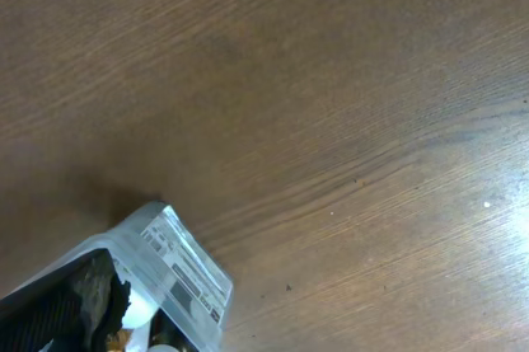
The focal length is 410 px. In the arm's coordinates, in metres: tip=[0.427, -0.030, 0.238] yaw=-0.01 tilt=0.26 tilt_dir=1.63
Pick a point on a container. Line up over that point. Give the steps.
Container: at (178, 280)
Where the gripper would land: (321, 112)
Gap right in the image ≈ -0.101 m
Gap up in the image ≈ -0.111 m
Image right, in the arm's axes = (cos(yaw), sin(yaw)) = (cos(-0.01), sin(-0.01)) = (1.000, -0.010)
Image up, in the arm's axes = (-sin(yaw), cos(yaw)) = (0.010, 1.000)
Move = gap right × image right + gap up × image up = -0.101 × (1.000, -0.010) + (-0.111) × (0.010, 1.000) = (-0.102, -0.110) m
New position = tip + move = (0.427, -0.030) + (-0.102, -0.110) = (0.325, -0.140) m
Length of the move = √((-0.102)² + (-0.110)²) = 0.150 m
Lined up before moving (within 0.02 m)? 0.150 ≥ 0.02, so no
